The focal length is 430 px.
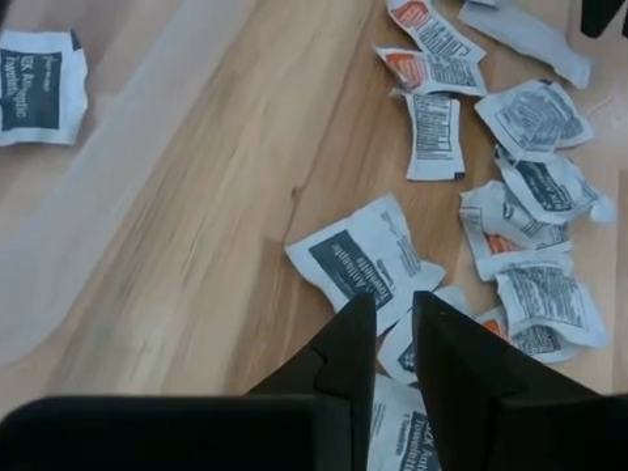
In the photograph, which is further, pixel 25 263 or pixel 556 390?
pixel 25 263

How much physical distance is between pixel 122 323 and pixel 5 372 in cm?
3.5

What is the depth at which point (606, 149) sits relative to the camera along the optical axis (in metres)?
0.229

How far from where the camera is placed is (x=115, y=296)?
15.8cm

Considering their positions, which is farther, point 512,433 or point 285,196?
point 285,196

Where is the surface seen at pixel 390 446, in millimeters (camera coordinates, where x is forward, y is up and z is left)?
(153, -78, -28)

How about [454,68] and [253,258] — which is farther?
[454,68]

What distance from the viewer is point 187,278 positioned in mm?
164

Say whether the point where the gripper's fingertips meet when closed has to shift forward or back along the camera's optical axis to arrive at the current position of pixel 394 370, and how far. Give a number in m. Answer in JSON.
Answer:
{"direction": "forward", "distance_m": 0.053}

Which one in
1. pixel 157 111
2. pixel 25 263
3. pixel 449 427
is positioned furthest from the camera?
pixel 157 111

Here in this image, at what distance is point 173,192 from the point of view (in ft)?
0.572

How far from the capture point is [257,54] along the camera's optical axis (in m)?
0.205

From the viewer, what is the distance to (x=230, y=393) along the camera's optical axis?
15.3cm

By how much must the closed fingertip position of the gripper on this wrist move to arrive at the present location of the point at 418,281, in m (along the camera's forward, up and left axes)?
(0.066, 0.001, -0.022)

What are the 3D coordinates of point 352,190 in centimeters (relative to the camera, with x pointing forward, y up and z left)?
(19.0, 2.0, -1.8)

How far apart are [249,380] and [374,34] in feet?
0.597

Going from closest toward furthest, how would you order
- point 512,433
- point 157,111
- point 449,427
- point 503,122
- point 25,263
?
point 512,433
point 449,427
point 25,263
point 157,111
point 503,122

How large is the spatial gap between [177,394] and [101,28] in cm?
15.7

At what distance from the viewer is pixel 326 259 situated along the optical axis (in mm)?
173

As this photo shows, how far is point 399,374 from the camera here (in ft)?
0.526

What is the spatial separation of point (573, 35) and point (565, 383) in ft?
0.925

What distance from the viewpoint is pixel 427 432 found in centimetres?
15.6

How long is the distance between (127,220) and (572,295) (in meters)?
0.192

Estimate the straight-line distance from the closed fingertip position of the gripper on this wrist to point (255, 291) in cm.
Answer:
7.4

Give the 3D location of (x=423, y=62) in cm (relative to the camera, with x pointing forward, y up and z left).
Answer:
(21.5, 9.0, -5.7)

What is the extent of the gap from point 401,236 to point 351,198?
2.8cm

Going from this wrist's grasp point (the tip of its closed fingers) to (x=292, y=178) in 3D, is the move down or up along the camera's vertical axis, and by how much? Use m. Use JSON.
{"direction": "up", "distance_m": 0.045}
